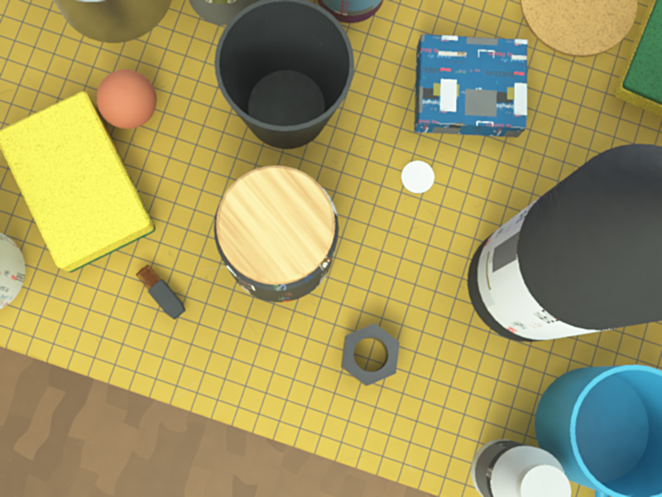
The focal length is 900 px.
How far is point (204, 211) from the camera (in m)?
0.668
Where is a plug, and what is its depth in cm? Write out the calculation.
Pixel: (161, 292)
Edge pixels: (141, 269), (180, 315)
Size in pixels = √((180 - 141)² + (315 - 269)²) = 60 px
Real size ≈ 4.3 cm
Depth = focal length · real size / size in pixels = 900 · 4.3 / 60 = 64.5 cm
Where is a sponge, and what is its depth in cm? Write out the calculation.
Pixel: (74, 182)
Edge pixels: (40, 111), (109, 253)
Size in pixels = √((109 - 40)² + (253 - 111)²) = 158 px
Real size ≈ 11.3 cm
Depth = focal length · real size / size in pixels = 900 · 11.3 / 158 = 64.4 cm
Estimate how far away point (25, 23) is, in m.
0.685
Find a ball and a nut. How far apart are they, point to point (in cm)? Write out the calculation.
Ball: pixel (127, 98), depth ≈ 63.6 cm
Nut: pixel (388, 347), depth ≈ 63.8 cm
Offset in the image plane ≈ 25.5 cm
Depth offset = 63.8 - 63.6 = 0.2 cm
Total distance = √(offset in the image plane² + depth offset²) = √(25.5² + 0.2²) = 25.5 cm
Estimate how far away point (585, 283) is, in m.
0.429
